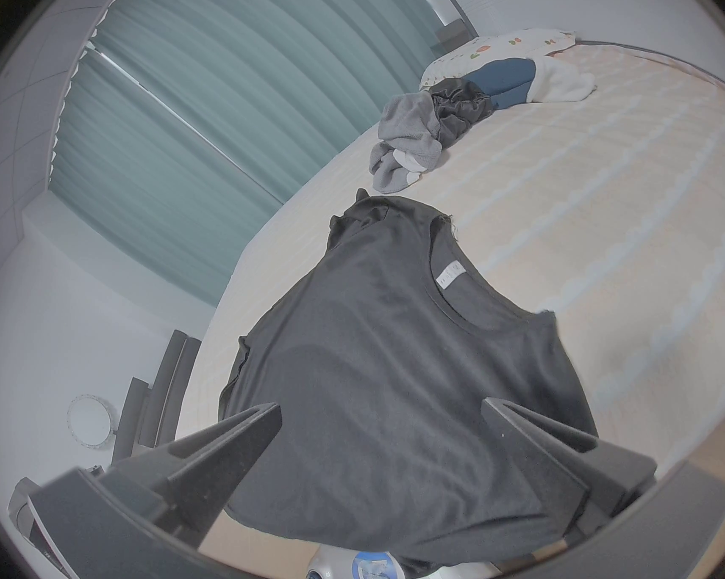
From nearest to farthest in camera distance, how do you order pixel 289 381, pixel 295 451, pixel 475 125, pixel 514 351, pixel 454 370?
pixel 514 351 → pixel 454 370 → pixel 295 451 → pixel 289 381 → pixel 475 125

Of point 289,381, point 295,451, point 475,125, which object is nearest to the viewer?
point 295,451

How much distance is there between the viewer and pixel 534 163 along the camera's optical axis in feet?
0.709

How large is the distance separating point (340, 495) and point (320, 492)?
0.029 m

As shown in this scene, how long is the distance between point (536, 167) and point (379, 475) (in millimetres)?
389

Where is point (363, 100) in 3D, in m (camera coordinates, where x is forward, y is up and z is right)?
(1.159, 1.229, -0.008)

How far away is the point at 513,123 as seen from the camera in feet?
0.937

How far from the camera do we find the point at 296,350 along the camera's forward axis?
33.5cm

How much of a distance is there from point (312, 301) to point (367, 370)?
18.9cm

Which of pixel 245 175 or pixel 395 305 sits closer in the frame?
pixel 395 305

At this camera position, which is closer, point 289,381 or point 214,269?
point 289,381

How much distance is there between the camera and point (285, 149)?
1.346 meters

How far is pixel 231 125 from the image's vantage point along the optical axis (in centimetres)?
116.4

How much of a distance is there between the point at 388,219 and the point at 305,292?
0.664 feet

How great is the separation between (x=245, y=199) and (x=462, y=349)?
1892 millimetres

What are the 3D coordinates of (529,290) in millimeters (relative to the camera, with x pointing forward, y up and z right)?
(160, 0, 144)

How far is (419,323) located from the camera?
215 millimetres

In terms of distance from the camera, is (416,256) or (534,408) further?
(416,256)

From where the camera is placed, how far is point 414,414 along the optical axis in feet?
0.548

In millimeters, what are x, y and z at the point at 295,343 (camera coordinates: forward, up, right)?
(348, -88, -111)

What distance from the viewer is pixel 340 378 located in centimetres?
24.5

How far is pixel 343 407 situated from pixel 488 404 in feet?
0.582

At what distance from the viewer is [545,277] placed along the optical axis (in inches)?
6.08
